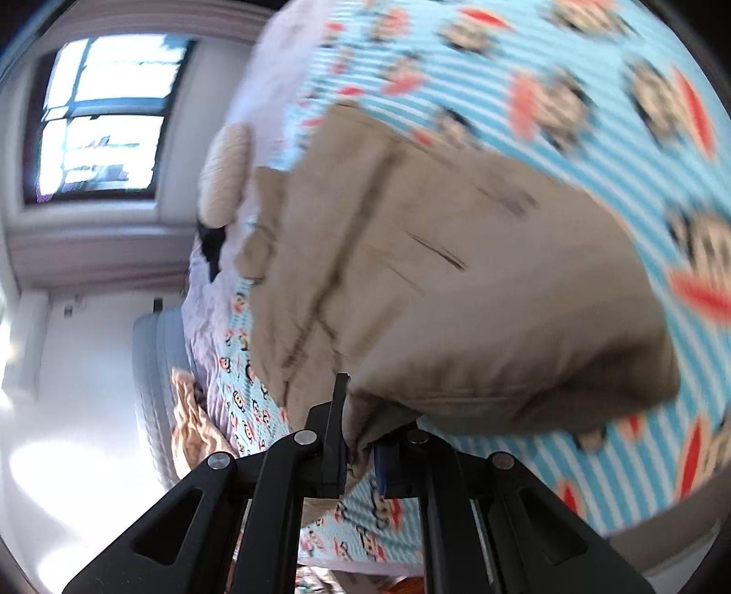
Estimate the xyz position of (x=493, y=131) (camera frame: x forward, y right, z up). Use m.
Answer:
(0.184, 0.116, 0.155)

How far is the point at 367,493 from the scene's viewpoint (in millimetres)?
335

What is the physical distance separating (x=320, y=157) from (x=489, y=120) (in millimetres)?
248

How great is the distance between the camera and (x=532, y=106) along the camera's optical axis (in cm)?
14.6

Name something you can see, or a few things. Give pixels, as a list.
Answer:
- window (100,119)

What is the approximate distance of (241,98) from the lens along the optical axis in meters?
0.893

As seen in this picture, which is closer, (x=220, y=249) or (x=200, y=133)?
(x=220, y=249)

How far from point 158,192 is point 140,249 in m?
0.463

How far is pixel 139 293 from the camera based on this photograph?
75.32 inches

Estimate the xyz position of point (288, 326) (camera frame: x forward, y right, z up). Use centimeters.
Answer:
(43.5, -10.8, -2.2)

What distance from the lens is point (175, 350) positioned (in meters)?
1.501

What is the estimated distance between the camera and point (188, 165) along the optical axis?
1.512m

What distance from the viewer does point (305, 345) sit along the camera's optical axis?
0.419 metres

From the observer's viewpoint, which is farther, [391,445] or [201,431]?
[201,431]

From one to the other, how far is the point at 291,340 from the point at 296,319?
4.6cm

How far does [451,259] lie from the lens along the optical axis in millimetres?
207

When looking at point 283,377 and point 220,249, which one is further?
point 220,249

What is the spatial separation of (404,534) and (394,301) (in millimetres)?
281
